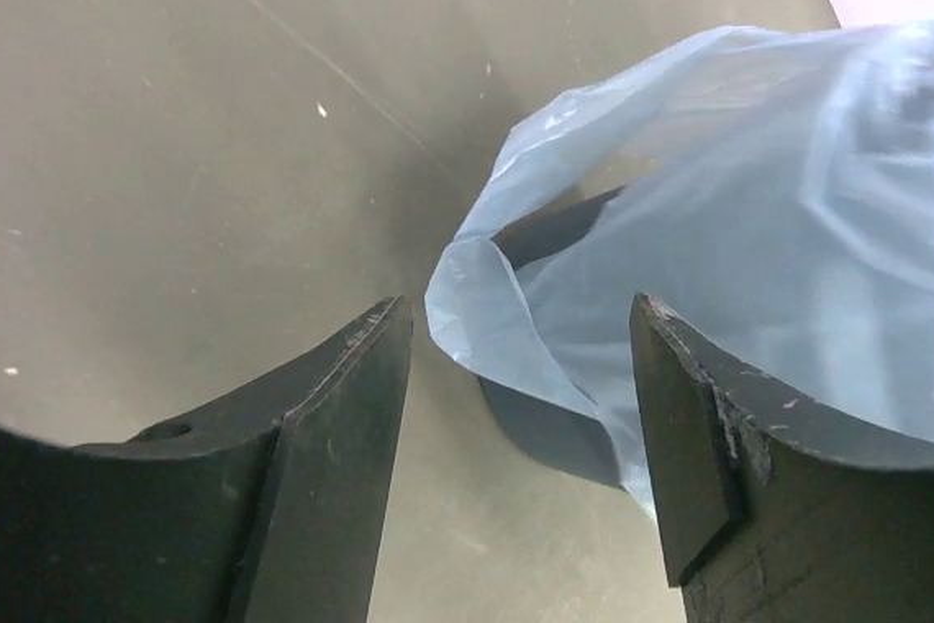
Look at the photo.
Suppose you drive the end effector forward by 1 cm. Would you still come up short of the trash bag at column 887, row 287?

yep

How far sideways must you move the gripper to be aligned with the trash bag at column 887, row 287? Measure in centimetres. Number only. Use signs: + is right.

11.2

